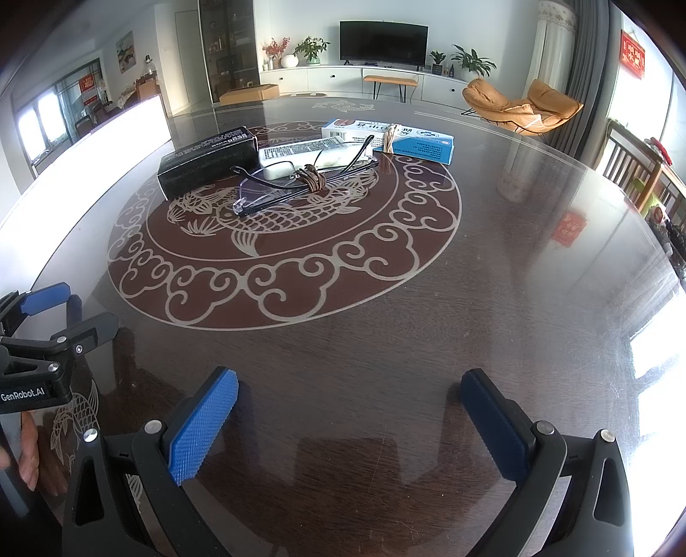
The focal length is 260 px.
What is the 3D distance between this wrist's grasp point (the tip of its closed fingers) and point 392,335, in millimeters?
27

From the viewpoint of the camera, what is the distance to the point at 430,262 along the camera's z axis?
16.7 cm

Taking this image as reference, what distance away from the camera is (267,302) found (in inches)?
5.77

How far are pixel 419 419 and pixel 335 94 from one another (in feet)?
9.843

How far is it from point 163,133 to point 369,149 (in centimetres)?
40.5

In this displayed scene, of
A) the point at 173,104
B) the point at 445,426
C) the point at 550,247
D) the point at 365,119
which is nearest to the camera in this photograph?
the point at 445,426

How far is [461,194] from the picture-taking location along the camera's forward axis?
0.219 meters

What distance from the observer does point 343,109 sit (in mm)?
384

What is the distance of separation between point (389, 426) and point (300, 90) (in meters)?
3.174

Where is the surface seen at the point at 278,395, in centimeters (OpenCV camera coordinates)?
(-3.2, 4.8, 11.6)

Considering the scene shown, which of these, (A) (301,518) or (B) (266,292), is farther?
(B) (266,292)

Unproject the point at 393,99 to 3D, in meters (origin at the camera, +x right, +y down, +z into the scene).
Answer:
(0.463, -1.937, 2.075)

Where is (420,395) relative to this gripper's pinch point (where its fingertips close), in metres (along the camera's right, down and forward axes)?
(0.034, 0.012, -0.013)

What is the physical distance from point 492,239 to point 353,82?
2.807m

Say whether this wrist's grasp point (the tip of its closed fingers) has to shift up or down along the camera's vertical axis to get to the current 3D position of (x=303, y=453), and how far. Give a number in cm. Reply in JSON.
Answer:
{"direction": "down", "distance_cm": 3.4}

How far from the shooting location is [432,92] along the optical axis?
6.259 ft

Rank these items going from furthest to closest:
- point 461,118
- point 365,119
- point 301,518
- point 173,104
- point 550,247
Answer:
1. point 173,104
2. point 461,118
3. point 365,119
4. point 550,247
5. point 301,518

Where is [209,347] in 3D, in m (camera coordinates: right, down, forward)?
(-0.075, 0.029, 0.129)

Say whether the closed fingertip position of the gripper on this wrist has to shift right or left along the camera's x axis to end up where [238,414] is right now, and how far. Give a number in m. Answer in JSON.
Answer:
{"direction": "left", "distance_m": 0.053}

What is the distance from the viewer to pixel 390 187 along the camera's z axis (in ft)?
0.716

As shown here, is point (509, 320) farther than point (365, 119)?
No

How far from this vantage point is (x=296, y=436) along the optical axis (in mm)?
105

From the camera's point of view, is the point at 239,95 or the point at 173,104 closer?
the point at 239,95

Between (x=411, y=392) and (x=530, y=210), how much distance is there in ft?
0.752

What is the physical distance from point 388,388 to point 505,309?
91mm

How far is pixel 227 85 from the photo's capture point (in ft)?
7.648

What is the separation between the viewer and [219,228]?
18.5cm
